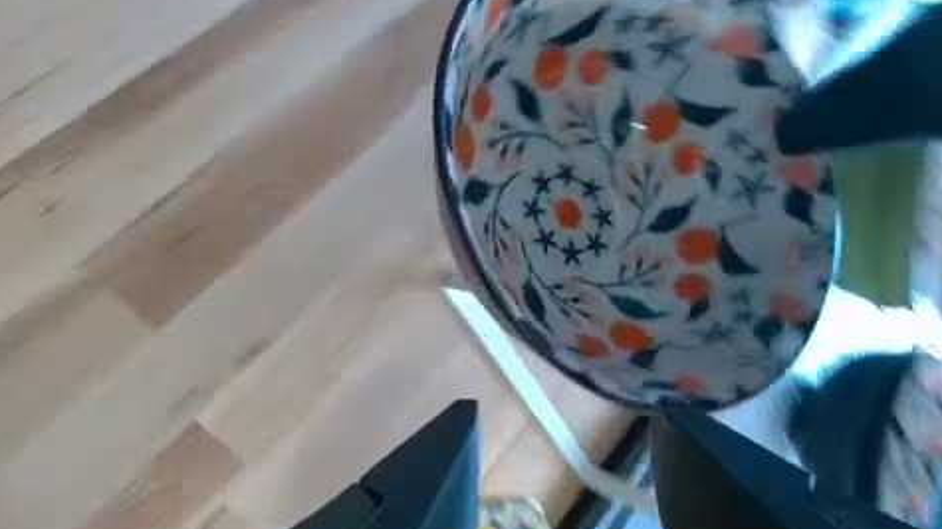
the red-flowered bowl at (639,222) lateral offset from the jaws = Right 3 centimeters.
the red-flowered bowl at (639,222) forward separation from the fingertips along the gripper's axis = 10 centimeters.
